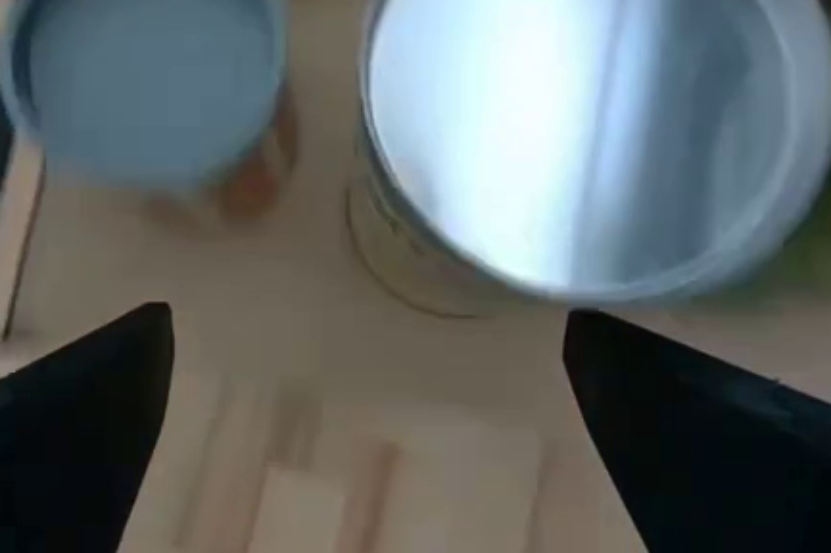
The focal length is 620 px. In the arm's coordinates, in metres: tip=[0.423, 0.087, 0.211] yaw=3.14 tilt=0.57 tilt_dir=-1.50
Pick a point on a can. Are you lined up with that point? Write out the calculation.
Can: pixel (141, 52)
Going straight down, the gripper lands at: (375, 352)
Gap right in the image ≈ -0.053 m
Gap up in the image ≈ 0.065 m
Image right, in the arm's axes = (cos(yaw), sin(yaw)) = (cos(3.14), sin(3.14)) = (-1.000, 0.002)
Image up, in the arm's axes = (-sin(yaw), cos(yaw)) = (-0.002, -1.000)
Move = gap right × image right + gap up × image up = -0.053 × (-1.000, 0.002) + 0.065 × (-0.002, -1.000) = (0.053, -0.065) m
Target = tip + move = (0.423, 0.087) + (0.053, -0.065) = (0.476, 0.022) m
Distance to move = √(0.053² + (-0.065)²) = 0.084 m
Lined up (within 0.02 m)? 0.084 ≥ 0.02, so no
